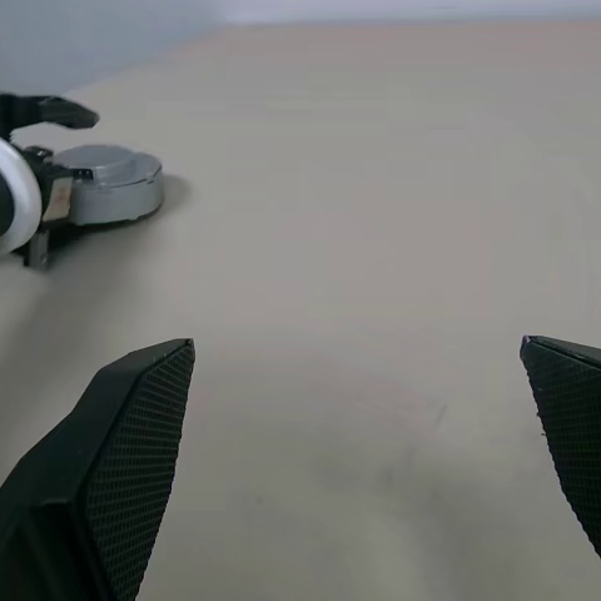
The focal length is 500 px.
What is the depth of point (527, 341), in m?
0.100
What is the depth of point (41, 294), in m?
0.307
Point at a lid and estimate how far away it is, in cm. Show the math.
Location: (112, 174)
Endpoints: (72, 187), (163, 177)
Apparent span = sqrt((163 - 72)^2 + (187 - 177)^2) = 92 px
True span: about 5.9 cm
Distance from the camera = focal length * true span / apparent span = 500 * 5.9 / 92 = 32.1 cm
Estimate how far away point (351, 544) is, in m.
0.154
